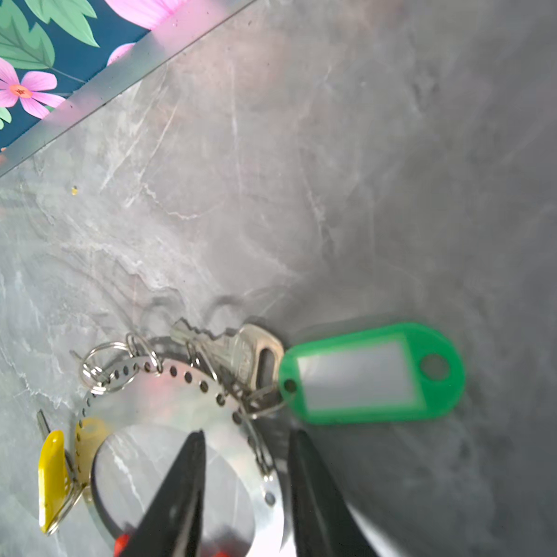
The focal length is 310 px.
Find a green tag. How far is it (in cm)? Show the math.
Pixel: (386, 374)
Edges: (278, 380), (463, 368)
Size in the image = sqrt((463 - 278)^2 + (380 - 368)^2) = 185 px
Actual size ≈ 5.1 cm
Depth = focal length * actual size / size in the image = 310 * 5.1 / 185 = 8.5 cm
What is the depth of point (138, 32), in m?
0.167
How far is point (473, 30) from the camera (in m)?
0.077
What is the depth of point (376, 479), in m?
0.088
